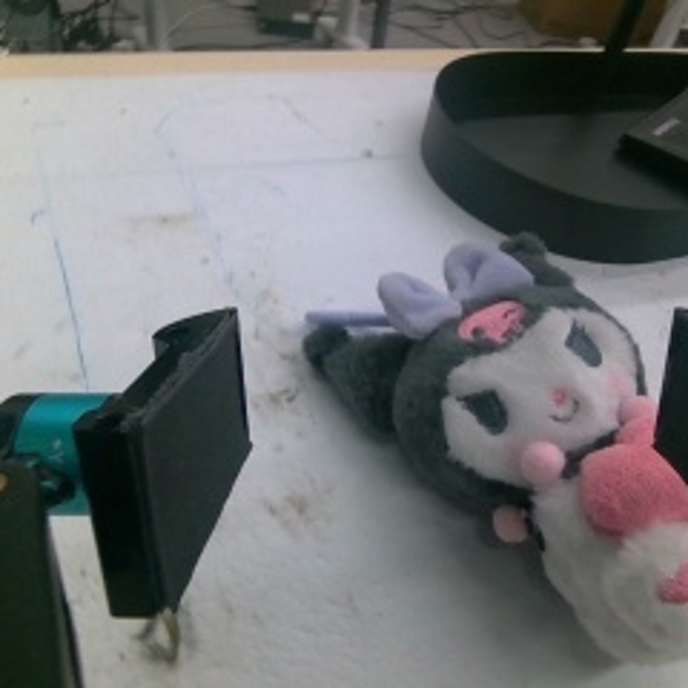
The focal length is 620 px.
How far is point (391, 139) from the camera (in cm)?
32.4
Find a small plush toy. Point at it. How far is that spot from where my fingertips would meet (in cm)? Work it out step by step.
Where the fingertips would meet: pixel (451, 385), depth ≈ 11.4 cm
Small plush toy: pixel (497, 382), depth ≈ 15.5 cm
Ahead = object depth − fingertip depth = 15.5 − 11.4 = 4.1 cm
Right of the fingertips ≈ 1.5 cm
Down from the fingertips ≈ 0.2 cm
Straight-line distance = √(ahead² + right² + down²) = √(4.1² + 1.5² + 0.2²) = 4.4 cm
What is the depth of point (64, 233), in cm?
23.0
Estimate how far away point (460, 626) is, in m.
0.157
